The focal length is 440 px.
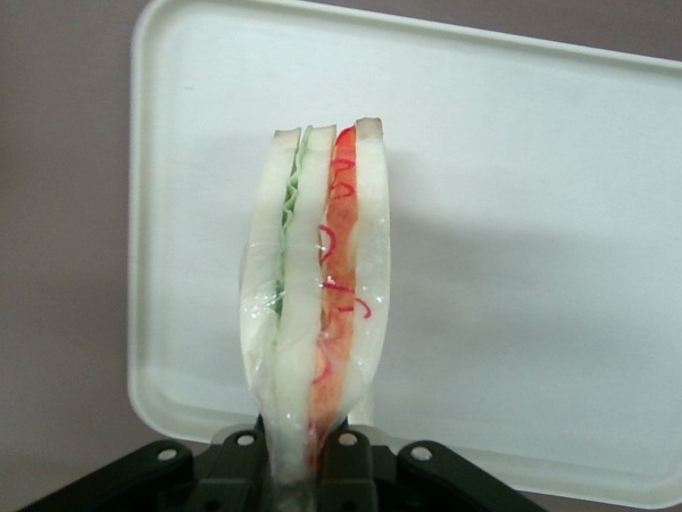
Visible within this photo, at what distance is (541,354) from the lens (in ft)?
0.892

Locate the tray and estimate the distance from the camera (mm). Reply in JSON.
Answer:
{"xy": [546, 213], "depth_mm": 249}

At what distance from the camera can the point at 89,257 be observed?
0.889 feet

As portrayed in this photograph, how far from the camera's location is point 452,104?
23.7 centimetres

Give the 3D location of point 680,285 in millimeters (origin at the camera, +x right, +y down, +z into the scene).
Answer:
(200, 17, 257)

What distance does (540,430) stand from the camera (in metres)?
0.287

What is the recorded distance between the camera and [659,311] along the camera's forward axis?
0.262m

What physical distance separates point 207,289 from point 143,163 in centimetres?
8.2

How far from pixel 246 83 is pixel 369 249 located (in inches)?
5.76

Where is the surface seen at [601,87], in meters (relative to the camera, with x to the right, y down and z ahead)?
(0.137, -0.089, 0.232)

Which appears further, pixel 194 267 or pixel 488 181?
pixel 194 267

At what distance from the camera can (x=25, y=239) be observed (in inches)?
10.63

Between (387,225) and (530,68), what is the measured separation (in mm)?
147

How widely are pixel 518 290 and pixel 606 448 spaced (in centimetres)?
13.2

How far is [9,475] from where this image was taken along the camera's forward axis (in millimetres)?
318

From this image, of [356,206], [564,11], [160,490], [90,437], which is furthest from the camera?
[90,437]

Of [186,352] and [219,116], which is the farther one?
[186,352]

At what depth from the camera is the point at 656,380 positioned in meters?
0.273
